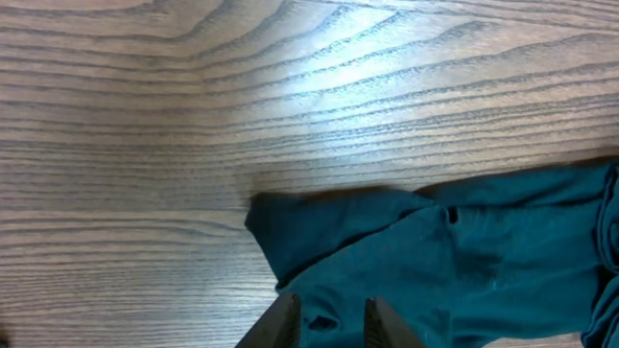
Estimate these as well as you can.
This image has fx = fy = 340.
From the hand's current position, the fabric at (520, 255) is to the right.
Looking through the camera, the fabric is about twenty-six centimetres away.
